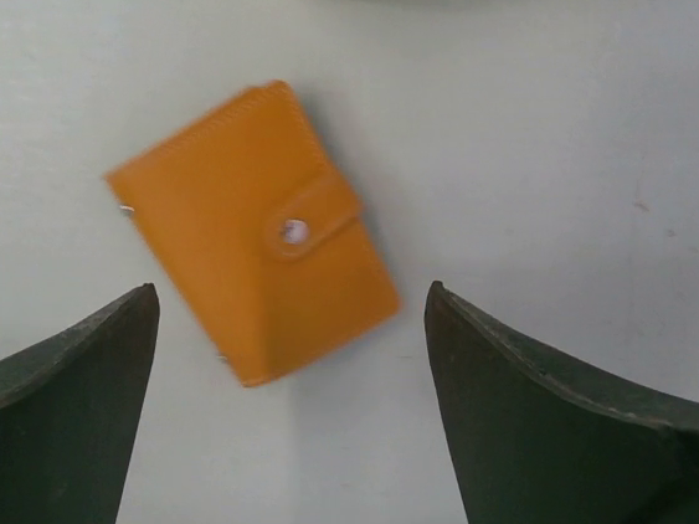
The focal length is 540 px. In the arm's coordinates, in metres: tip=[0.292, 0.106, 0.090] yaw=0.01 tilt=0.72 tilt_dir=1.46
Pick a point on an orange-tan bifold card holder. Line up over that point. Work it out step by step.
Orange-tan bifold card holder: pixel (237, 194)
Spot straight below the gripper: (275, 256)
Offset right in the picture ≈ -0.013 m
Offset up in the picture ≈ 0.024 m
Picture right, in the arm's axes = (cos(yaw), sin(yaw)) = (cos(0.01), sin(0.01)) = (1.000, 0.010)
Picture up, in the arm's axes = (-sin(yaw), cos(yaw)) = (-0.010, 1.000)
Move = offset right × picture right + offset up × picture up = -0.013 × (1.000, 0.010) + 0.024 × (-0.010, 1.000) = (-0.013, 0.024) m
Goal = tip + move = (0.292, 0.106) + (-0.013, 0.024) = (0.279, 0.130) m
Distance to move = √((-0.013)² + 0.024²) = 0.027 m
Lined up before moving (within 0.02 m)? 0.027 ≥ 0.02, so no
